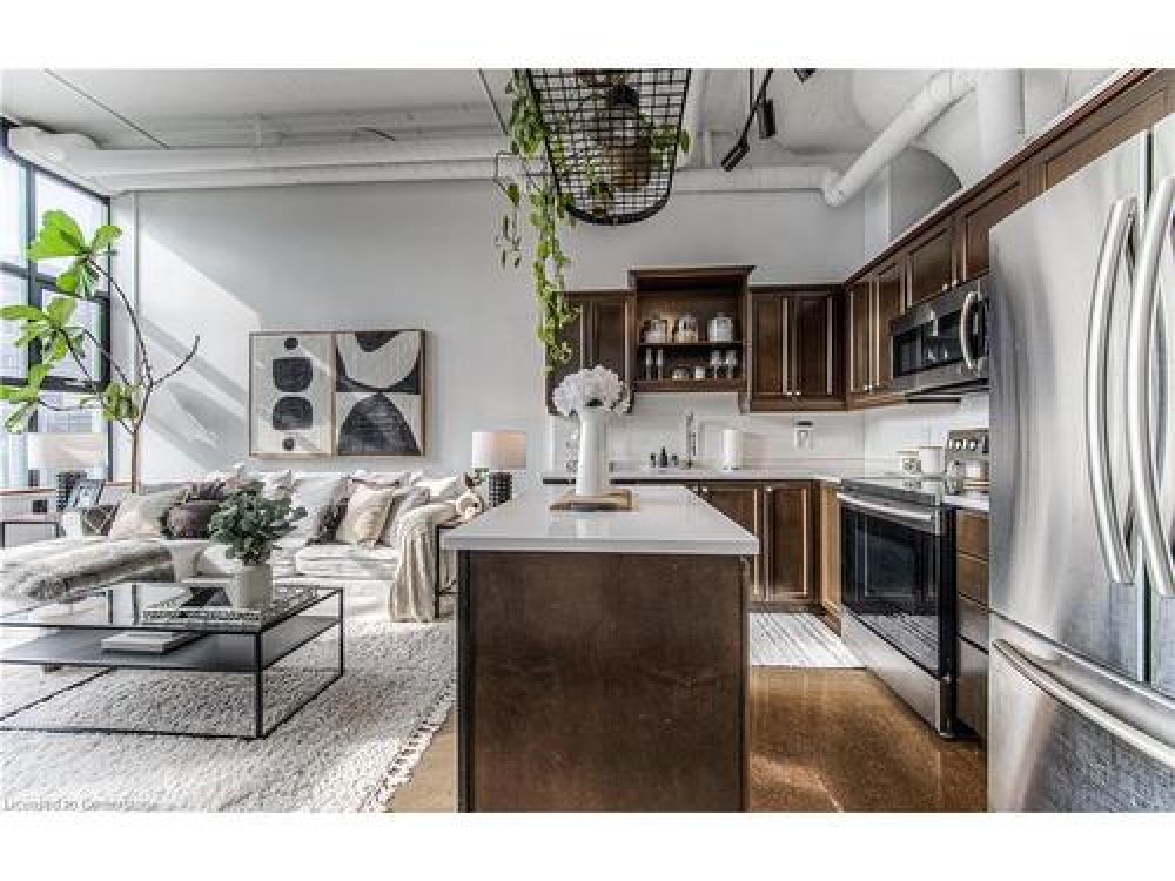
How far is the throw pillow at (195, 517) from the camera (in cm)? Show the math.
Edges: (166, 535), (218, 501)
Physical size ≈ 41.9 cm
Apparent size = √((218 - 166)² + (535 - 501)²) = 62 px
Focal length ≈ 590 px
Distance from the camera = focal length · physical size / apparent size = 590 · 41.9 / 62 = 398.7 cm
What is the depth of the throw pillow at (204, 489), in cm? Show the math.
Edges: (185, 493), (225, 493)
Physical size ≈ 29.1 cm
Apparent size = 225 - 185 = 40 px
Distance from the camera = focal length · physical size / apparent size = 590 · 29.1 / 40 = 429.2 cm
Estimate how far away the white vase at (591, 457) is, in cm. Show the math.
Edges: (592, 405), (591, 497)
Physical size ≈ 31.7 cm
Apparent size = √((592 - 591)² + (497 - 405)²) = 92 px
Distance from the camera = focal length · physical size / apparent size = 590 · 31.7 / 92 = 203.3 cm
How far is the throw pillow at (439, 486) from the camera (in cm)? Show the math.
Edges: (415, 487), (463, 482)
Physical size ≈ 36.0 cm
Apparent size = √((463 - 415)² + (487 - 482)²) = 48 px
Distance from the camera = focal length · physical size / apparent size = 590 · 36.0 / 48 = 442.5 cm
